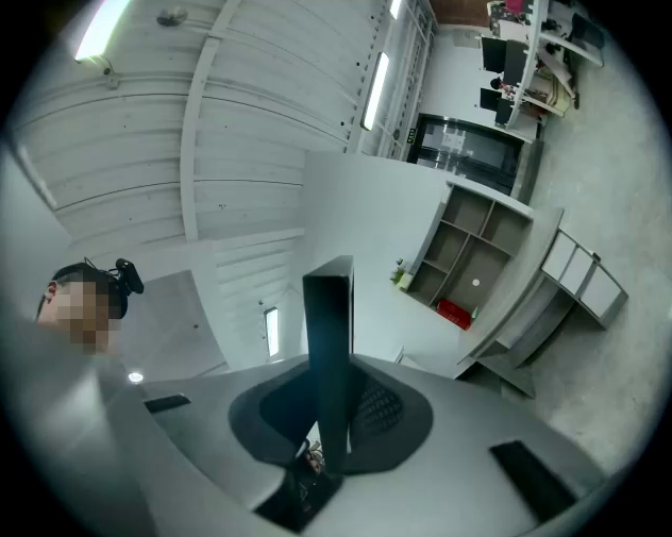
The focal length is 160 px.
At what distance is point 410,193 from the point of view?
1104 millimetres

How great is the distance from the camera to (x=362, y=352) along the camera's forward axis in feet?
6.181

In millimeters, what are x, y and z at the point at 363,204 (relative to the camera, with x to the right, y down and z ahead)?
(249, -588, 1395)

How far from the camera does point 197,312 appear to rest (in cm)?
153.5

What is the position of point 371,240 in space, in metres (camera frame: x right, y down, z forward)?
(0.329, -0.256, 1.440)

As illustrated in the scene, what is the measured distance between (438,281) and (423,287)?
0.135 meters

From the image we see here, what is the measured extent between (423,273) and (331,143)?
1964 mm

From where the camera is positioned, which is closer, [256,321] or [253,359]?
[256,321]

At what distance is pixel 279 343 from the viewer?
3044 mm

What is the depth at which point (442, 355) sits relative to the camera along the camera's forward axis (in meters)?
1.220

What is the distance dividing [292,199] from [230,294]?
55.04 inches

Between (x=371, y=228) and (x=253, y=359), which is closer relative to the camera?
(x=371, y=228)

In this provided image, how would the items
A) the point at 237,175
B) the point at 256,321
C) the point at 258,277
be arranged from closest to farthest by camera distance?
the point at 237,175 < the point at 258,277 < the point at 256,321

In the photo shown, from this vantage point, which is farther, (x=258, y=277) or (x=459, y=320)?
(x=258, y=277)

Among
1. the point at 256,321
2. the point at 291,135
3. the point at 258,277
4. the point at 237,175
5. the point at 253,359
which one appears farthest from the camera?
the point at 253,359

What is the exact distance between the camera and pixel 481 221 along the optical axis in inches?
32.79

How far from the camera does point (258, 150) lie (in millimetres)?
1252

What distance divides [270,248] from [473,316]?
7.121 feet

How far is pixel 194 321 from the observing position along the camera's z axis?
154.4 centimetres

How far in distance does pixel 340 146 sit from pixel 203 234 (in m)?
2.038

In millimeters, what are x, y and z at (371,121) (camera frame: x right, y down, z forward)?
(432, -1800, 1515)

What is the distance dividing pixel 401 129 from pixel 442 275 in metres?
3.239

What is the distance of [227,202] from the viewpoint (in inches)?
50.60
